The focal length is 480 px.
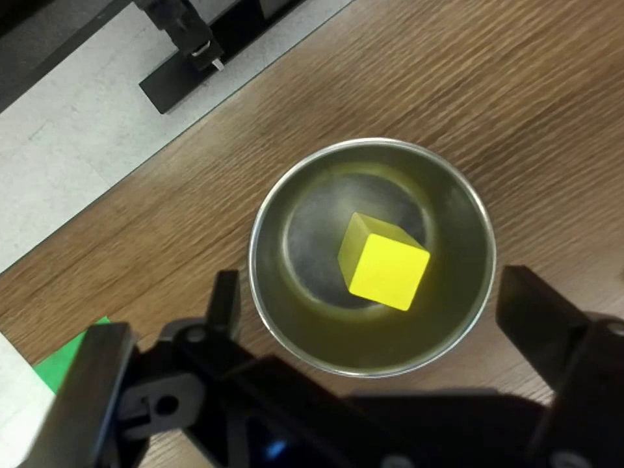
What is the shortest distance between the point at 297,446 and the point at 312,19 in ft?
3.014

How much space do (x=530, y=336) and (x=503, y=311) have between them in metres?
0.018

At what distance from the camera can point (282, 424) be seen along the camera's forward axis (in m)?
0.081

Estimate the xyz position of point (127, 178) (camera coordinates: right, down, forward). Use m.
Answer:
(-0.108, -0.033, 0.274)

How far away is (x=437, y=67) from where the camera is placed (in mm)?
266

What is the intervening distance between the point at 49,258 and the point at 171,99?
67.0cm

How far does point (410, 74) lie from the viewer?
10.48 inches

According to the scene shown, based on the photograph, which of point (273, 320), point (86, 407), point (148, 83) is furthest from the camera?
point (148, 83)

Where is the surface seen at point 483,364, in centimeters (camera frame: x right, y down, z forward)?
(10.6, 8.1, 30.2)

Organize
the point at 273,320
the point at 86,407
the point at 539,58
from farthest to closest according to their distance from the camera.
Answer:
the point at 539,58 > the point at 273,320 > the point at 86,407

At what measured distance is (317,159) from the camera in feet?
0.797

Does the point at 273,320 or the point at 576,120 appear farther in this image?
the point at 576,120

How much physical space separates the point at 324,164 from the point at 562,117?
136mm

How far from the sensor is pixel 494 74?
26.7 centimetres

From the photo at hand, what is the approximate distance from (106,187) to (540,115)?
88.7cm

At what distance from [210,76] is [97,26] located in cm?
67.0

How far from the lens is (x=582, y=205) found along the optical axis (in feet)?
0.924

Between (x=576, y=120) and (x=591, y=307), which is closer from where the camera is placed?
(x=576, y=120)

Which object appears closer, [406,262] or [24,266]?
[406,262]

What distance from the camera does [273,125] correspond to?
0.887 feet

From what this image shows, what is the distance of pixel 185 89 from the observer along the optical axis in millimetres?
882

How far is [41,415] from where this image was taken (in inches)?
42.42

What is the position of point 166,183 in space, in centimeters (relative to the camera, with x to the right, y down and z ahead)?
(-8.5, -2.9, 27.5)
